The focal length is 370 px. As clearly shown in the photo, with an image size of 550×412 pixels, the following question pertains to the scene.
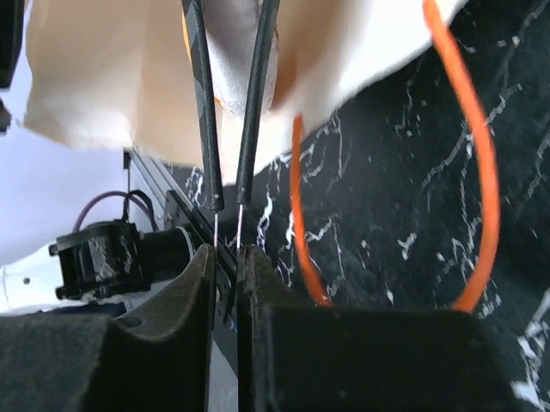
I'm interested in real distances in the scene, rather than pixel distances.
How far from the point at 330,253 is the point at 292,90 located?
12.4 centimetres

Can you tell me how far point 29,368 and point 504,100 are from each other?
18.7cm

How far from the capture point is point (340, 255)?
254 millimetres

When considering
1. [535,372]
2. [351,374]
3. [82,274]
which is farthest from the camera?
[82,274]

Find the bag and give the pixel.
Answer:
[101, 77]

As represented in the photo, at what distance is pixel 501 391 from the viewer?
3.1 cm

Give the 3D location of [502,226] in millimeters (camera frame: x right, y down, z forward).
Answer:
(99, 9, 169)

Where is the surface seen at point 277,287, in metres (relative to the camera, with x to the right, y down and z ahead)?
(0.000, 0.022, 0.098)

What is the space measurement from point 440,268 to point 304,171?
0.116 meters

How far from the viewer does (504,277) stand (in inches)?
6.71

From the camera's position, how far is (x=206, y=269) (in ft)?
0.373

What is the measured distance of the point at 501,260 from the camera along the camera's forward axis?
171mm

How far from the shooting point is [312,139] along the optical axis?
0.264 metres

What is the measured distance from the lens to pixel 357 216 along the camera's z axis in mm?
238

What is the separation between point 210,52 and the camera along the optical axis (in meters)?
0.136

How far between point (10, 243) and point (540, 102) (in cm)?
76.9

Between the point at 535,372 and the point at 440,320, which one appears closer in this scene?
the point at 440,320

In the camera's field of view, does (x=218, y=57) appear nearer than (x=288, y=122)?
Yes
